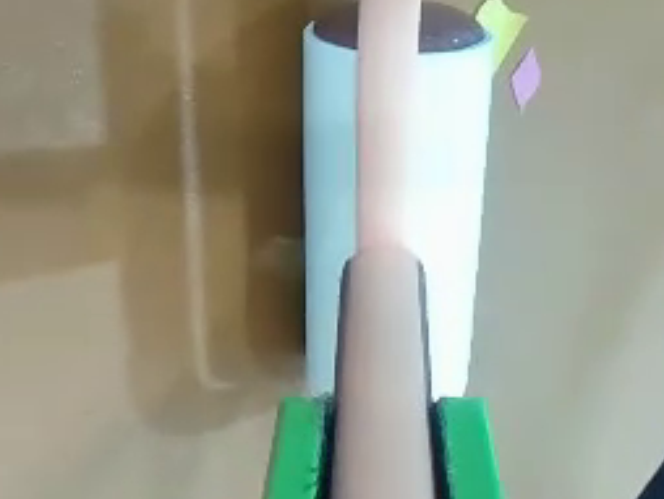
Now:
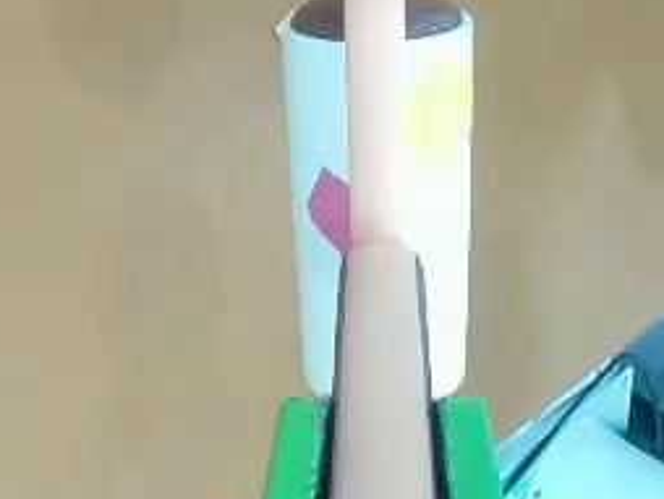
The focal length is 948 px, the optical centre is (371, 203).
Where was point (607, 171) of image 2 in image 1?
[656, 346]
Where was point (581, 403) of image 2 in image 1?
out of view
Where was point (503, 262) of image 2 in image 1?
[566, 475]
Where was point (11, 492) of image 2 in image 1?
out of view
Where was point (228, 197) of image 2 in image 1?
out of view
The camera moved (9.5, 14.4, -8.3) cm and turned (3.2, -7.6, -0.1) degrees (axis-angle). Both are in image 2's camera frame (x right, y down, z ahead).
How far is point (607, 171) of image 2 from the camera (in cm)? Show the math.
Same point in image 1: (656, 346)
Lens distortion: too large to triangulate
Estimated depth ≈ 62.6 cm
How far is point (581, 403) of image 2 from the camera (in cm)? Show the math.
Same point in image 1: out of view, so can't triangulate
Estimated depth ≈ 87.8 cm
